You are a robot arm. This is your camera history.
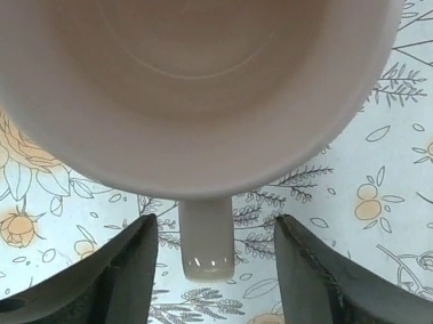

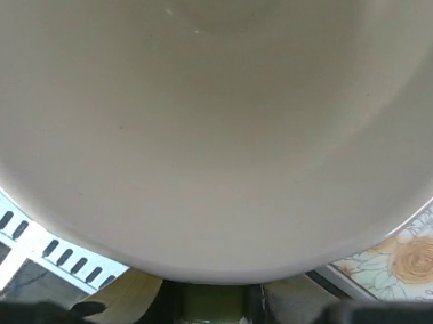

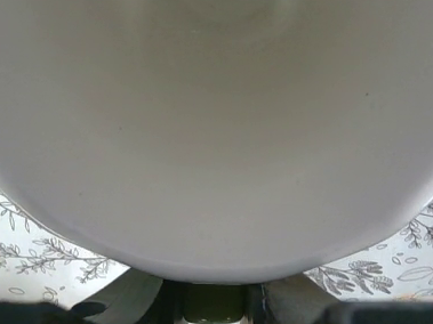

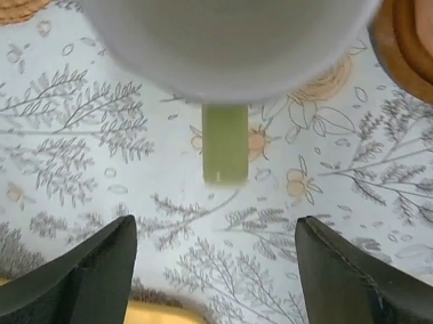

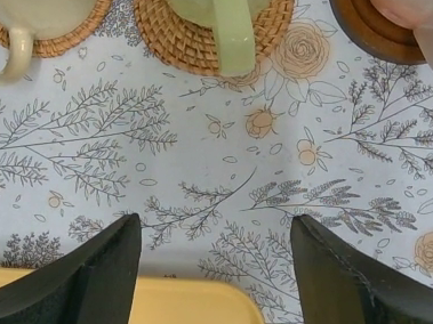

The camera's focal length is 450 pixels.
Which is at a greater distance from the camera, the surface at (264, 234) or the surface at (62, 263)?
The surface at (264, 234)
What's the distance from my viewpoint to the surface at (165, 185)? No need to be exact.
Approx. 29 cm
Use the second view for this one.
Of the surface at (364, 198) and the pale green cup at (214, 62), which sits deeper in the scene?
The pale green cup at (214, 62)
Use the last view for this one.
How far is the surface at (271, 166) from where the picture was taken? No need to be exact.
Approx. 29 cm
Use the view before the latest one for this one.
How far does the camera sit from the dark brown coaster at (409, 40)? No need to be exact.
Approx. 23 cm
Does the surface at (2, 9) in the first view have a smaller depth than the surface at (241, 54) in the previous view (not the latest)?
Yes
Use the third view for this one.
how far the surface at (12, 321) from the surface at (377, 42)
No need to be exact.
Approx. 8 cm
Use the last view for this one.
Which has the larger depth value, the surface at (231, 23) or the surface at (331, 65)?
The surface at (331, 65)
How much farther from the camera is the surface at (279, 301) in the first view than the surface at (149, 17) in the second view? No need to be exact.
12 cm
